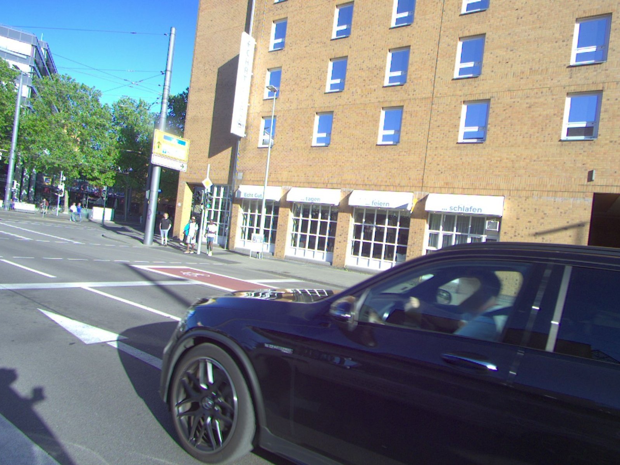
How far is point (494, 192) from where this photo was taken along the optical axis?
15.4 metres

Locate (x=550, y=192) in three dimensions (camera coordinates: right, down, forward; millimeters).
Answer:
(9264, -1484, 14273)

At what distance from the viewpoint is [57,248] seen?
14701mm

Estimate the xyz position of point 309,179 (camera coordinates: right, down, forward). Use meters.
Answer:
(-0.02, -2.73, 20.70)

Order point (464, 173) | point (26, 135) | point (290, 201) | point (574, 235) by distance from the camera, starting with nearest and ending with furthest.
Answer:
1. point (574, 235)
2. point (464, 173)
3. point (290, 201)
4. point (26, 135)

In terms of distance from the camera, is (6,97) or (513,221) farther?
(6,97)

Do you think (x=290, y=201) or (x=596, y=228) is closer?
(x=290, y=201)

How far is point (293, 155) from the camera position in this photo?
70.5ft

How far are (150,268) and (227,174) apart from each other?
505 inches

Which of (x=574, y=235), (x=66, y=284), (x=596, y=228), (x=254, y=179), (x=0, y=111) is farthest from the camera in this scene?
(x=0, y=111)

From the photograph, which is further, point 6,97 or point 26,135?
point 26,135

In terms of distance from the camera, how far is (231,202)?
2371 cm

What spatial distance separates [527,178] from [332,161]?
9220 millimetres

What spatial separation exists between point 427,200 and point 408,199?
0.91 metres

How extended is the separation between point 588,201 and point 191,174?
2237 cm

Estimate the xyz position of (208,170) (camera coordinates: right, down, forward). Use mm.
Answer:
(-6610, -3877, 25463)

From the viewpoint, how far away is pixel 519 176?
1494cm

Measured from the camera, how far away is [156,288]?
8.80 metres

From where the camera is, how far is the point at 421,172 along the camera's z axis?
17.2 meters

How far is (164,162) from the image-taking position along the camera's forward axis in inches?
860

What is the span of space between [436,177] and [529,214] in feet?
13.4

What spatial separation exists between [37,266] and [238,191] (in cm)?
1385

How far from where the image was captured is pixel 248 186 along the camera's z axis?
908 inches
